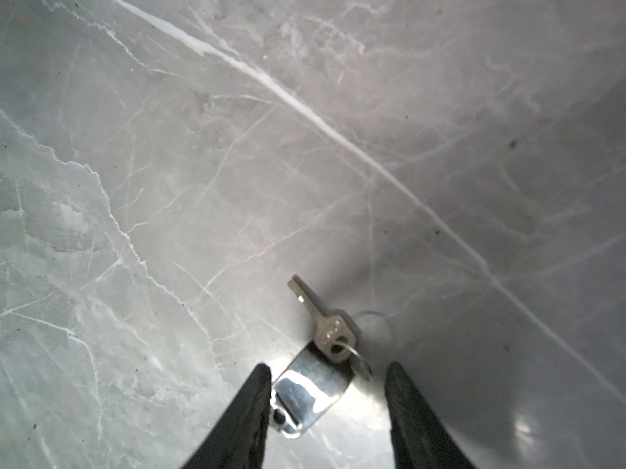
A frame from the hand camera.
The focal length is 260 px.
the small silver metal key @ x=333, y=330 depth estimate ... 0.104 m
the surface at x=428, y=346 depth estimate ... 0.091 m
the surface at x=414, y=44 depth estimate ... 0.087 m
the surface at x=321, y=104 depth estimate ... 0.102 m
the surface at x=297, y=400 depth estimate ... 0.110 m
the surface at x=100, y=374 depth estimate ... 0.176 m
